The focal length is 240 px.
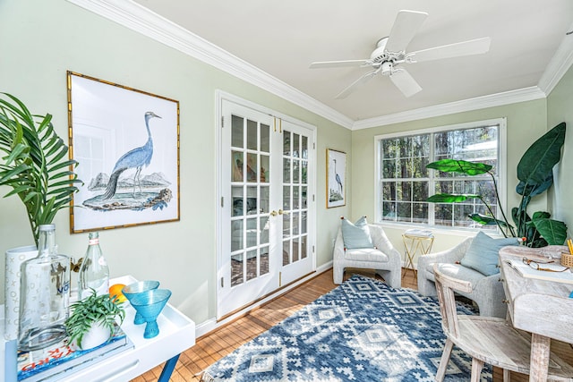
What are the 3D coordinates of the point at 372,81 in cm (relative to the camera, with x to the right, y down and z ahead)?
(99, -127, 281)

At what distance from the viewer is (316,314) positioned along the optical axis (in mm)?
2523

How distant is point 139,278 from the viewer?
1.75m

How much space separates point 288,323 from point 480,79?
341cm

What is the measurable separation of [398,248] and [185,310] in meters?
3.38

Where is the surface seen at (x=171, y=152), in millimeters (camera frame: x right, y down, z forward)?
(-928, -310, 1948)

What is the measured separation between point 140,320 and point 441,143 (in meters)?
4.27

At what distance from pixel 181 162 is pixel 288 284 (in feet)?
6.88

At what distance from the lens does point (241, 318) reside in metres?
2.49

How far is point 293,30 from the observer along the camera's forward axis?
6.40 ft

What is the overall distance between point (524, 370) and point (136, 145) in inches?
104

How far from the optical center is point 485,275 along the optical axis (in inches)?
95.5

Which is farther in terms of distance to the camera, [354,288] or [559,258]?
[354,288]

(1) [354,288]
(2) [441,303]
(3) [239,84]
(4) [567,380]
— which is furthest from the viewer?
(1) [354,288]

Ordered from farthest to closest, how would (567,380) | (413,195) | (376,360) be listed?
(413,195) → (376,360) → (567,380)

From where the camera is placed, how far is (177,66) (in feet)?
6.55

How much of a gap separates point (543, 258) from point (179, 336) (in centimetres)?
252

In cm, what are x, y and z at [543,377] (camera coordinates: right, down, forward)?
(117, 85, 110)

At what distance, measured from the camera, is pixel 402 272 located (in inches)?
150

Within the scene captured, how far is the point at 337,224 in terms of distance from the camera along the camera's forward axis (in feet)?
13.6

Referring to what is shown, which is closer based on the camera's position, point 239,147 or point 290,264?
point 239,147

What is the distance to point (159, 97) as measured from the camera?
187 cm

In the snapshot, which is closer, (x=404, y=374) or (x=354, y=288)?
(x=404, y=374)
